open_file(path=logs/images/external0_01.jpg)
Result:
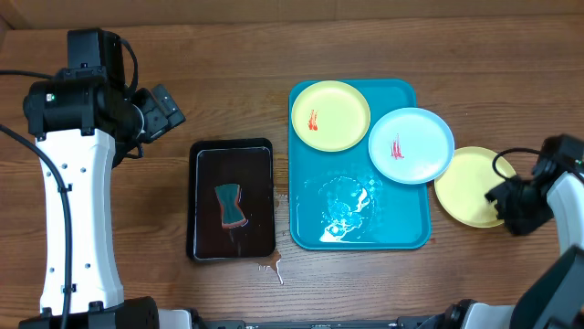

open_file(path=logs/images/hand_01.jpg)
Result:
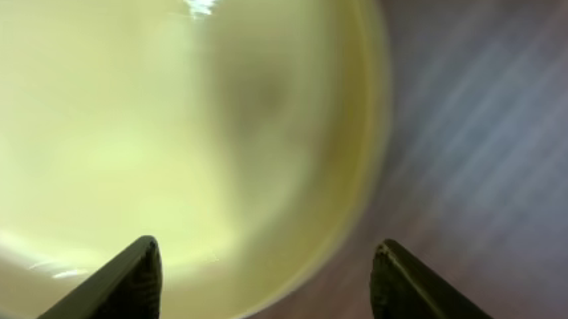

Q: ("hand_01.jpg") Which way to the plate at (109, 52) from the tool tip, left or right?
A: Left, I think.
